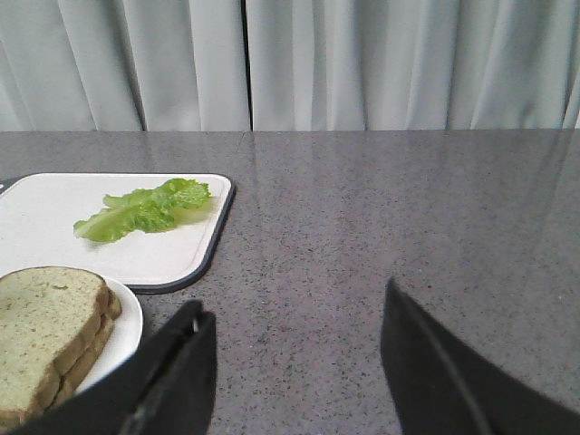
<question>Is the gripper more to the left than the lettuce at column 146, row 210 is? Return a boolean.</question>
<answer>false</answer>
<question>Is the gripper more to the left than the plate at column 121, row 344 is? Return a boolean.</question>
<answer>false</answer>
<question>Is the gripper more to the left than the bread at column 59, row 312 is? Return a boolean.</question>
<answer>false</answer>
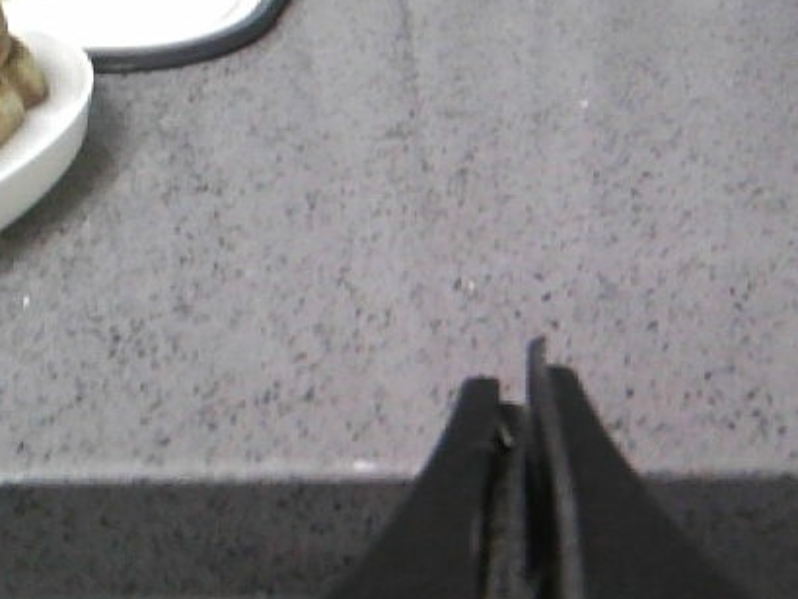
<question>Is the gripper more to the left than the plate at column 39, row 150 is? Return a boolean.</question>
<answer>false</answer>
